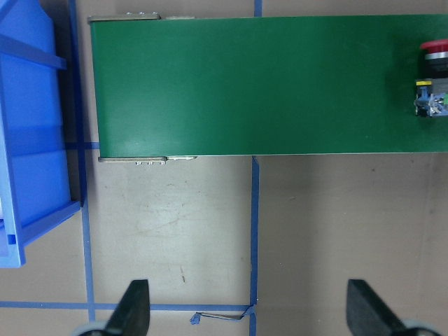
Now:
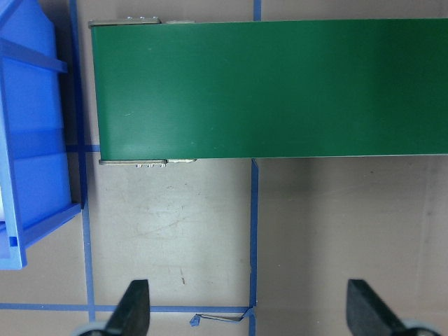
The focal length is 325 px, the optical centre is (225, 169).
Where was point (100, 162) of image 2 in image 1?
[99, 160]
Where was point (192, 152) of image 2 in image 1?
[191, 149]
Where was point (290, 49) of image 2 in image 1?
[291, 45]
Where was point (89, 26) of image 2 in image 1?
[89, 22]
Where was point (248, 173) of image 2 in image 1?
[249, 171]
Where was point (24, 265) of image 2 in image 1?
[23, 263]
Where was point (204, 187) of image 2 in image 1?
[204, 185]
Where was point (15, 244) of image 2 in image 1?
[14, 242]
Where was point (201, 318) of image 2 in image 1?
[202, 317]
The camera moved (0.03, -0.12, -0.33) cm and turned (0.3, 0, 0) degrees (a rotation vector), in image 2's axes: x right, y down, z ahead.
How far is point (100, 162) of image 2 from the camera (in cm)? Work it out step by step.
Same point in image 1: (99, 160)
Lens distortion: small
With the camera's turn undone = (99, 160) rotated by (-0.3, 0, 0) degrees = (99, 162)
Parallax in x = 99 - 100 = -1 px, too small to triangulate
Depth by eye ≈ 38.2 cm
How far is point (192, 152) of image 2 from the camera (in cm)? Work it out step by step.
Same point in image 1: (191, 149)
Lens distortion: small
With the camera's turn undone = (191, 149) rotated by (-0.3, 0, 0) degrees = (191, 151)
Parallax in x = 191 - 192 = -1 px, too small to triangulate
Depth by eye ≈ 37.8 cm
